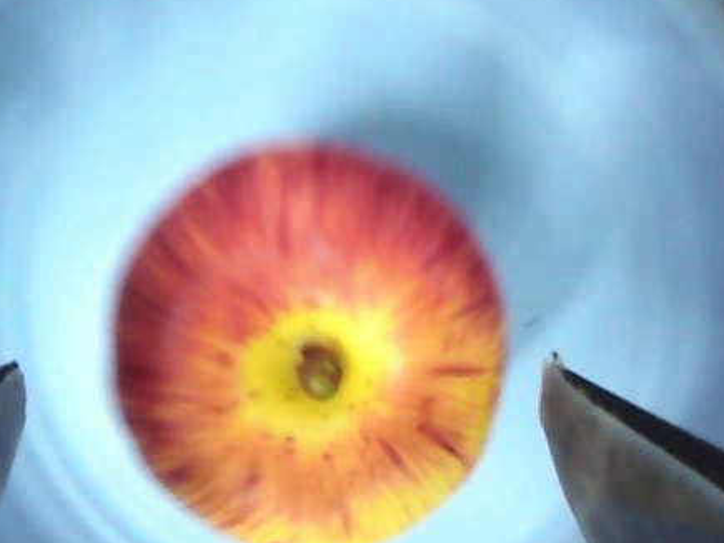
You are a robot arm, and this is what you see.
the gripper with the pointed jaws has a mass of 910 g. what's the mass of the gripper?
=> 910 g
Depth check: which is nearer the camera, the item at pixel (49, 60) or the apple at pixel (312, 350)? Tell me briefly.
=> The apple, by the look of it.
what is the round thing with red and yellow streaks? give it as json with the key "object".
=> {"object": "apple"}
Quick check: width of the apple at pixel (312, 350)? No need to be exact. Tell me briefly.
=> Just about 6 cm.
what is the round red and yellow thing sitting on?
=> it's sitting on a pale bluish-white surface.
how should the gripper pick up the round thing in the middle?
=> close the jaws gently around its sides so it doesn't get bruised or pierced.
